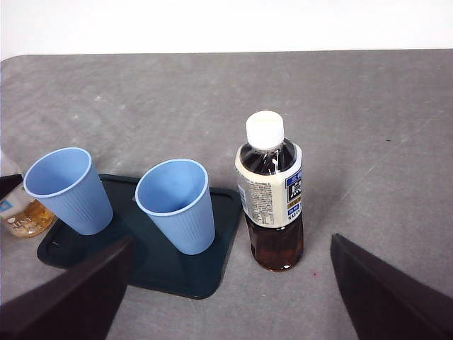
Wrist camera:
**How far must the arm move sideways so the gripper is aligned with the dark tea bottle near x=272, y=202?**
3.6cm right

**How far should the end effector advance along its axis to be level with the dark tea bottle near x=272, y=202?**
15.2cm

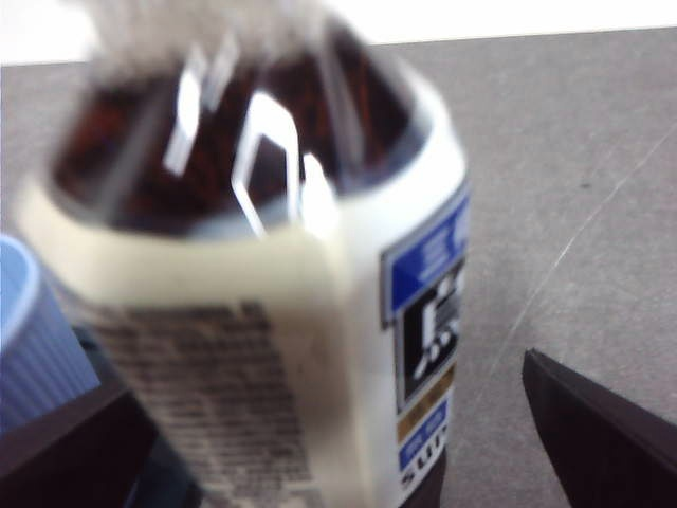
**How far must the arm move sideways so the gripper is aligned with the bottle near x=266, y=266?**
1.2cm left

